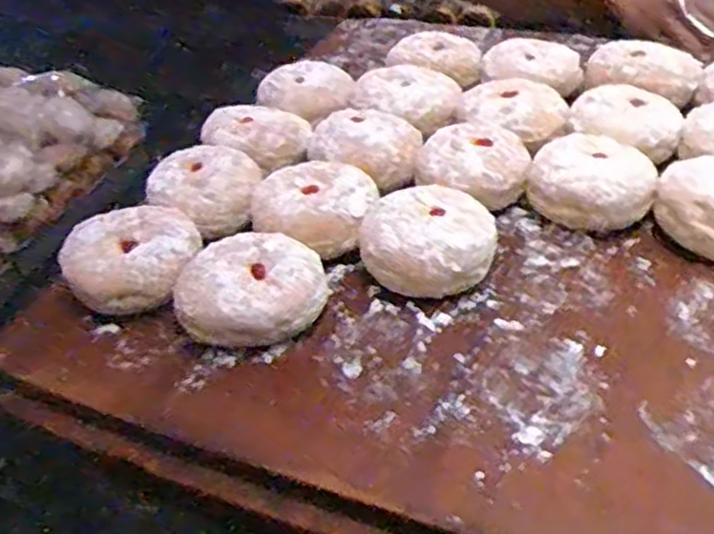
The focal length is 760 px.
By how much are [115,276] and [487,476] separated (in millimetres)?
252

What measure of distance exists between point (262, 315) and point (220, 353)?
0.036 meters

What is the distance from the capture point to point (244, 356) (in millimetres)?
444

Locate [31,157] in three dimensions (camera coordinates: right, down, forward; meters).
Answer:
(-0.556, -0.187, 1.297)

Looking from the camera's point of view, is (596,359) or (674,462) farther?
(596,359)

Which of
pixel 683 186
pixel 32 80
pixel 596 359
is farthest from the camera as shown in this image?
pixel 32 80

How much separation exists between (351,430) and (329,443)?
0.014 m

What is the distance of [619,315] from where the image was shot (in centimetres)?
45.2

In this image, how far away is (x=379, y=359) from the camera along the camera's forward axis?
1.438ft

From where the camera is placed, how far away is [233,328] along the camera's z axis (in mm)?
436

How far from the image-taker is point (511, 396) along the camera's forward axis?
41.1cm

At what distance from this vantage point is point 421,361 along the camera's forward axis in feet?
1.423

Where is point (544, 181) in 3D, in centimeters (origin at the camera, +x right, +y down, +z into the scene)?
(12.7, -5.8, 51.3)

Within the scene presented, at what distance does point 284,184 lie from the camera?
0.524 metres

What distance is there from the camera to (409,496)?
1.214 ft

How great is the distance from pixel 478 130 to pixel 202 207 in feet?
0.678

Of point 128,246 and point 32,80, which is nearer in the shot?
point 128,246

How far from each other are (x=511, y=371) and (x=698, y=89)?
322 millimetres

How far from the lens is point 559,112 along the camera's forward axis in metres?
0.589

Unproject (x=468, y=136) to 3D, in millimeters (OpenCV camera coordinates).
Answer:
(80, -94, 546)

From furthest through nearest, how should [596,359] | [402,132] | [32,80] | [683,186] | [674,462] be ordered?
[32,80]
[402,132]
[683,186]
[596,359]
[674,462]

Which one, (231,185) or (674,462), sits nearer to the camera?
(674,462)

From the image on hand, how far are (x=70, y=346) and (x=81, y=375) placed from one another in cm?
2.5
